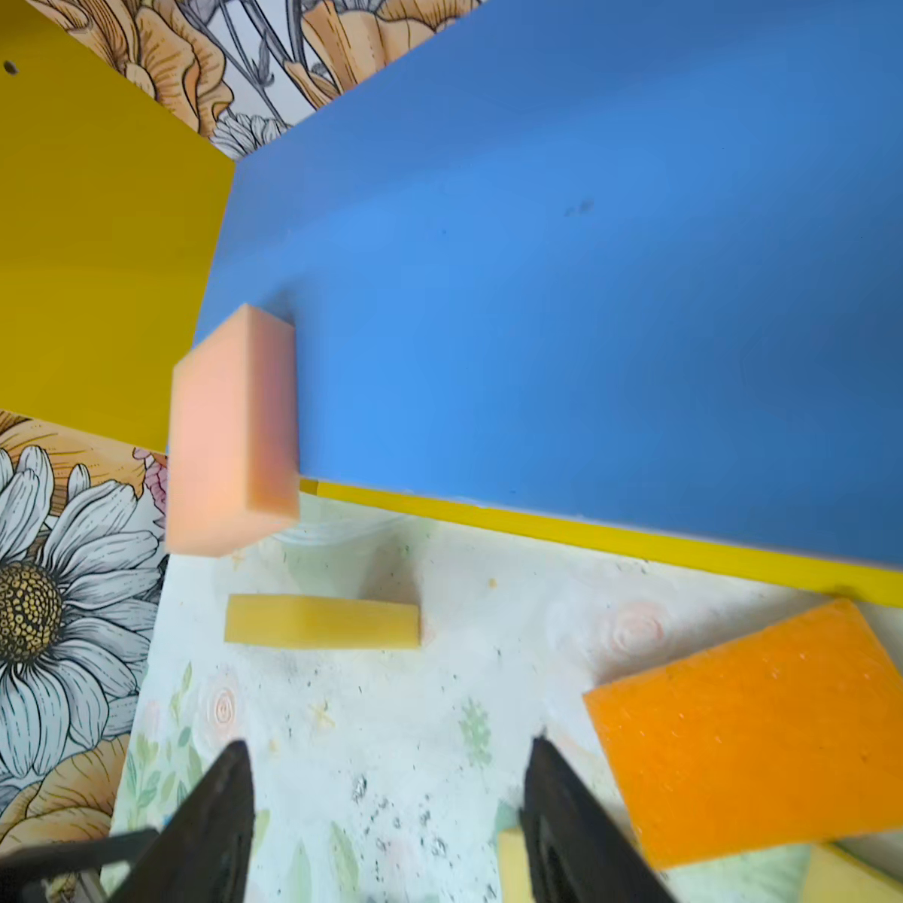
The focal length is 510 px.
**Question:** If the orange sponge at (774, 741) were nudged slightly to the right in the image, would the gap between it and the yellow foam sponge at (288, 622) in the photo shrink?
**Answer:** No

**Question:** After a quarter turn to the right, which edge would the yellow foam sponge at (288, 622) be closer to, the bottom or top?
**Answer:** Top

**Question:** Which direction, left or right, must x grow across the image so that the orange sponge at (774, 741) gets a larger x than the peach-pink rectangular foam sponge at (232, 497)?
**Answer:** Right

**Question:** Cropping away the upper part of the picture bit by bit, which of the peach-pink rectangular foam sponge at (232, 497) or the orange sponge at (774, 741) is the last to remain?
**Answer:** The orange sponge

